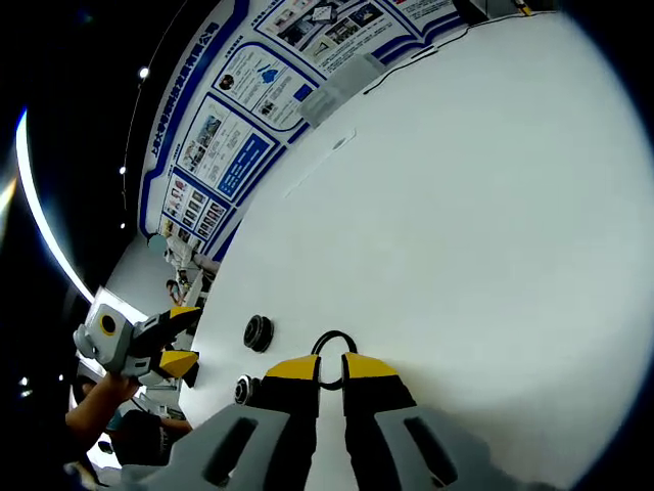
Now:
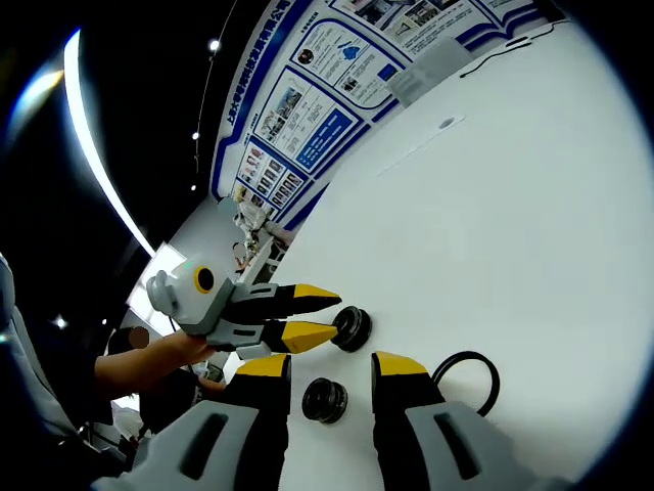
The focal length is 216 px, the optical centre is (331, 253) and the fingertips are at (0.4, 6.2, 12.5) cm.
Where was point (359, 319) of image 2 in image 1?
[260, 325]
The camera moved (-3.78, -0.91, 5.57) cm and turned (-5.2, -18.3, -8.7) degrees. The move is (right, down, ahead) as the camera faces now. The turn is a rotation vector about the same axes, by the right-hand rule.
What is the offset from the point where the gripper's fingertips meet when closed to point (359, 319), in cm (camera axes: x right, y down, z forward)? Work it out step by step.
Same point in image 1: (260, 325)
Lens distortion: too large to triangulate
Estimated depth ≈ 18.6 cm
Right of the camera ≈ 2.5 cm
Down from the camera ≈ 5.9 cm
Offset = (right, down, depth) - fingertips = (2.5, 5.9, 18.6) - (0.4, 6.2, 12.5) = (2.1, -0.3, 6.1) cm
Between the fingers? no
